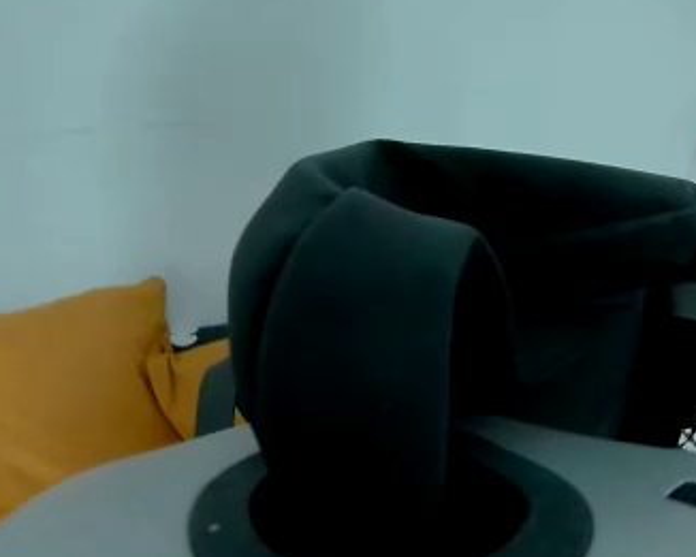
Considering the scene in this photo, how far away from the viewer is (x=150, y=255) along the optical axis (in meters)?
0.369

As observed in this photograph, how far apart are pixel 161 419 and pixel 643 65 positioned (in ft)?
3.652

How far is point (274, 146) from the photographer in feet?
1.178

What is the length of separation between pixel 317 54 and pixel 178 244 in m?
0.284

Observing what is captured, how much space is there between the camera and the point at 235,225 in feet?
1.282

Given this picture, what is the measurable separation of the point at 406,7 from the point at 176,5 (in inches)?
10.71

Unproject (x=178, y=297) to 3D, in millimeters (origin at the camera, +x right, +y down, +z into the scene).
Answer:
(-226, 28, 407)

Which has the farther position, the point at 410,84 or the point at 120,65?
the point at 410,84

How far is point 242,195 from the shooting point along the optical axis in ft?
1.232

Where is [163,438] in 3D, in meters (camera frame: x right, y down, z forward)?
(-0.204, 0.179, 0.318)

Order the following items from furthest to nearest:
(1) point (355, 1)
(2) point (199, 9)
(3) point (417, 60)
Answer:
(3) point (417, 60) > (1) point (355, 1) > (2) point (199, 9)

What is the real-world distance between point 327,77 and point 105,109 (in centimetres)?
25.4

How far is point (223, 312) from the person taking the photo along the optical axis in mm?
439

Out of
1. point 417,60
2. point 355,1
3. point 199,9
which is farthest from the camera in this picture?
point 417,60

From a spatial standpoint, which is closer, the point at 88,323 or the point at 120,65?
the point at 120,65

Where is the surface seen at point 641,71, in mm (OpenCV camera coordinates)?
(684, -471, 485)

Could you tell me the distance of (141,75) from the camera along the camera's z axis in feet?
0.891

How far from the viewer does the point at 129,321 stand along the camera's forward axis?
33.0 cm

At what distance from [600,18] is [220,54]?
68.3cm

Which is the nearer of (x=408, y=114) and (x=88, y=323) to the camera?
(x=88, y=323)

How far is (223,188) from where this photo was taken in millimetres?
364

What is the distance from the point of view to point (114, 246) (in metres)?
0.347

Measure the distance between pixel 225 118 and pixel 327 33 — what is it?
0.155m
